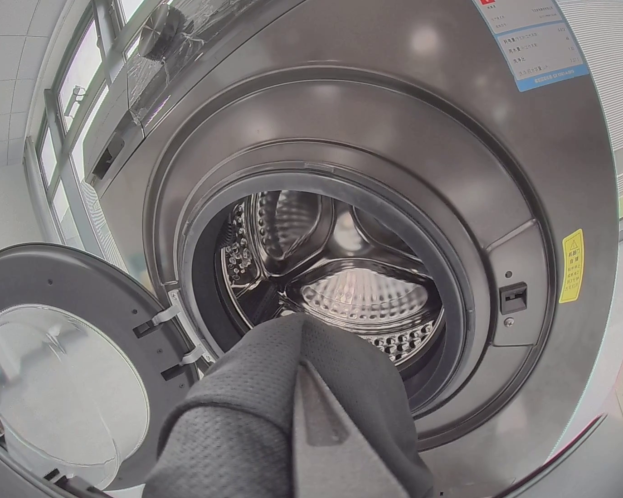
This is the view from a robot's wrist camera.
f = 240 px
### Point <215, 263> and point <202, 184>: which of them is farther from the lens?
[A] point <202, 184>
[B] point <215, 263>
B

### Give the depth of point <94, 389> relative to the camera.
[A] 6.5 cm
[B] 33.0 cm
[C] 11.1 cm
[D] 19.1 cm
D

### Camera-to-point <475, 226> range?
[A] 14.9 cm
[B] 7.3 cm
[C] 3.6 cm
A

